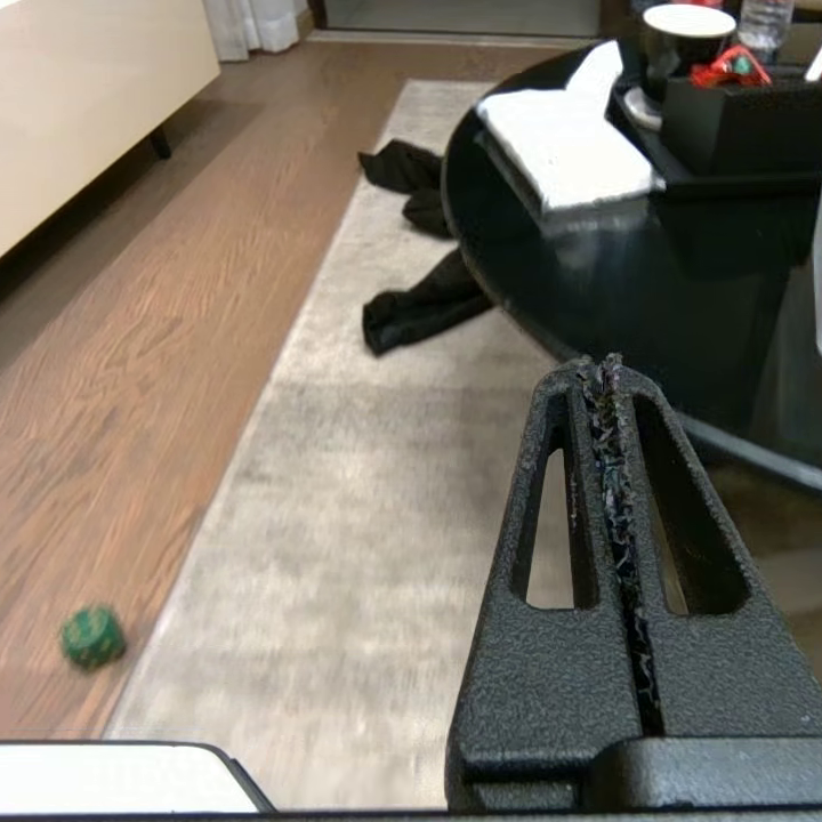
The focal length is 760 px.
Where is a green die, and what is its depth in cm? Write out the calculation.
Position in the image: (94, 635)
Edges: (77, 609), (103, 665)
Span in the image = sqrt((103 - 77)^2 + (665 - 609)^2) = 62 px
Physical span: about 6.3 cm
Depth = focal length * physical span / span in the image = 760 * 6.3 / 62 = 77.2 cm
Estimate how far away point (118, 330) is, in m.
1.21
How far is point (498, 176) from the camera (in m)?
0.69
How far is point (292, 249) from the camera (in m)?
1.39
